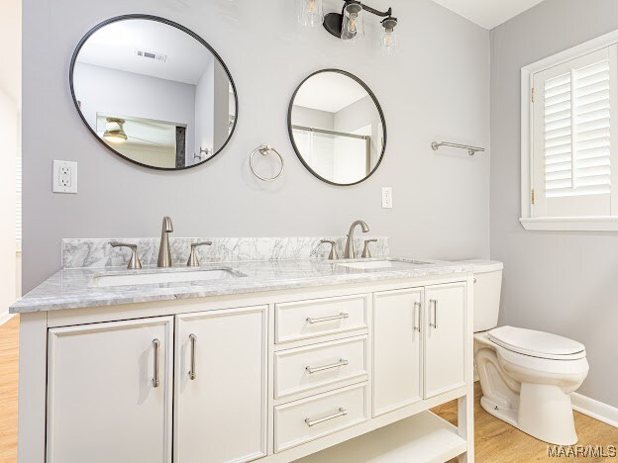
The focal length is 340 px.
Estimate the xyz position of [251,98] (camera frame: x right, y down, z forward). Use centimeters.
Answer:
(-28, -64, 162)

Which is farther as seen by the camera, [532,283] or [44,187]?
[532,283]

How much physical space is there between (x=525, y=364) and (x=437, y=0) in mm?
2257

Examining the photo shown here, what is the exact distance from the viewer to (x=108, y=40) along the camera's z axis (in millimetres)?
1331

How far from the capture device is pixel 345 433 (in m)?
1.19

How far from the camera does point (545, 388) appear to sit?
165 centimetres

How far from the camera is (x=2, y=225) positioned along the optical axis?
3.84 metres

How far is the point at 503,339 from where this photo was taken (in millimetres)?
1808

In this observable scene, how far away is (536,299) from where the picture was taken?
2213 millimetres

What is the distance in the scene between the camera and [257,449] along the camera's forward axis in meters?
1.03

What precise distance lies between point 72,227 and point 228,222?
59 cm

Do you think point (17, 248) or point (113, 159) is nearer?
point (113, 159)

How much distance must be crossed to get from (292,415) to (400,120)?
5.72 feet

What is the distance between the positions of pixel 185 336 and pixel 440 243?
71.6 inches

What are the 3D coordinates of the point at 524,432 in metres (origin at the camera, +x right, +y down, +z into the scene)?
(1.09, 1.02, 1.72)

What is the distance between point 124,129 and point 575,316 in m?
2.57

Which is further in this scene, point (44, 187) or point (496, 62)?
point (496, 62)

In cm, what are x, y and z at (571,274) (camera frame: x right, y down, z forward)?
(157, 26, 202)

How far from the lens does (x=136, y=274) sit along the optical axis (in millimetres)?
1218

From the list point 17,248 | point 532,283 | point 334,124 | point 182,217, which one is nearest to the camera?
point 182,217

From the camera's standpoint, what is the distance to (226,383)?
3.20ft

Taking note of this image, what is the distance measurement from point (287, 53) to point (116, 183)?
104 cm

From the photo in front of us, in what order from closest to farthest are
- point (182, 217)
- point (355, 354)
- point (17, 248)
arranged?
1. point (355, 354)
2. point (182, 217)
3. point (17, 248)
